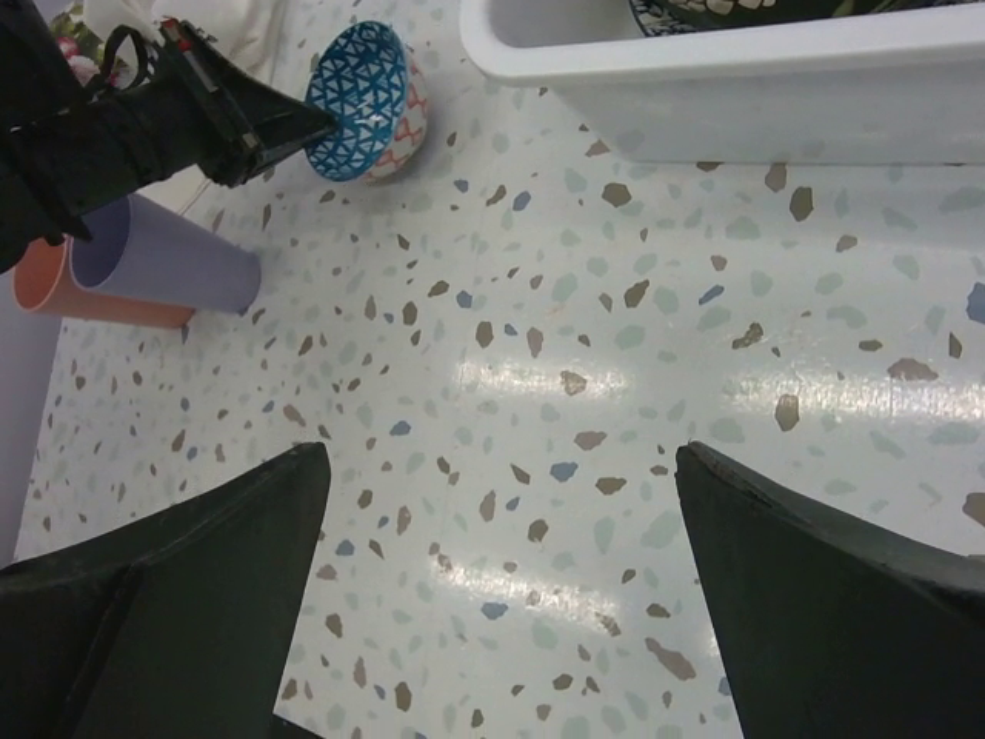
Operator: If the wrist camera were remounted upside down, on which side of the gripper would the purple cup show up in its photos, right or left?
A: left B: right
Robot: B
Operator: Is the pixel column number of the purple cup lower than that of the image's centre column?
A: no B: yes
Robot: B
